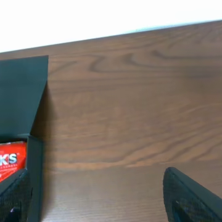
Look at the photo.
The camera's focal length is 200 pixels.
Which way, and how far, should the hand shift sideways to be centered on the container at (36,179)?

Left by 126mm.

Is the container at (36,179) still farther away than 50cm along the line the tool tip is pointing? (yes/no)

No.

